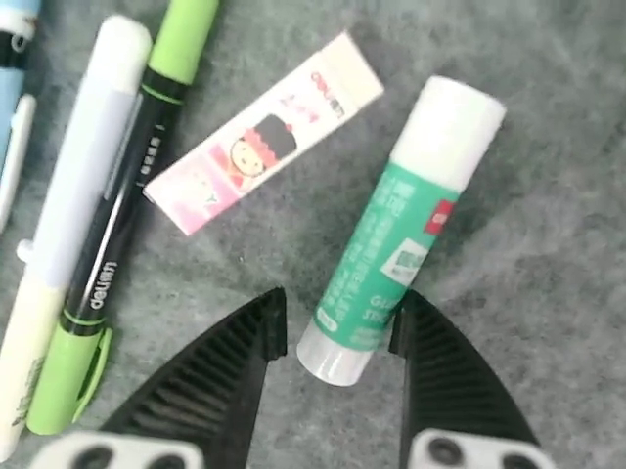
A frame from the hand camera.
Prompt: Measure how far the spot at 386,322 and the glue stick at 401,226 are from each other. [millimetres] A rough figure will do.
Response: 28 mm

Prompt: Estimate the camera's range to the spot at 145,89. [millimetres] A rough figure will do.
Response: 103 mm

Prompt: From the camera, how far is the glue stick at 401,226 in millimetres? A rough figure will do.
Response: 105 mm

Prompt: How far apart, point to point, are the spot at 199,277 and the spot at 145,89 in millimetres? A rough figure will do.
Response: 53 mm

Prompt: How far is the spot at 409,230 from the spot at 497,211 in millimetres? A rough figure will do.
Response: 33 mm

